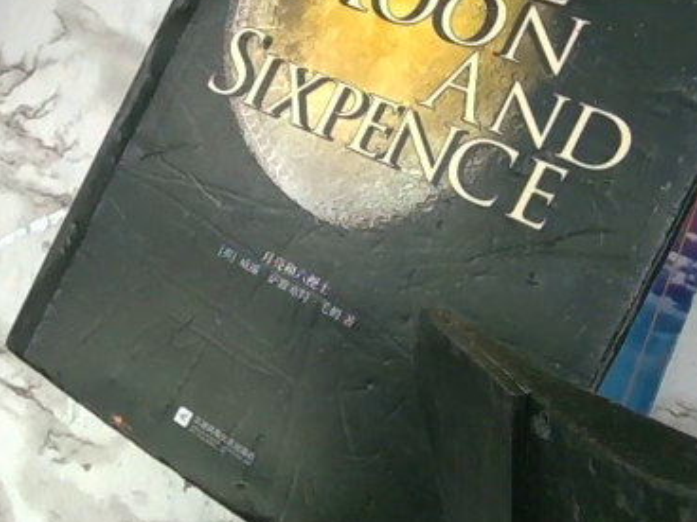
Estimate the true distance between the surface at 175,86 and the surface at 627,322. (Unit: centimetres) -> ~13.6 cm
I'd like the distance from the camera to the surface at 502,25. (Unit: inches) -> ~8.1 in
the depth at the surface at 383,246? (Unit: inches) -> ~8.2 in
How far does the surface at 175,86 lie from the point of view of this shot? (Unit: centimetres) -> ~23.5 cm
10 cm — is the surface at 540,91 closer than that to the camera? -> no
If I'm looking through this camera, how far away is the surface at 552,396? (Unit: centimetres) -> ~10.3 cm
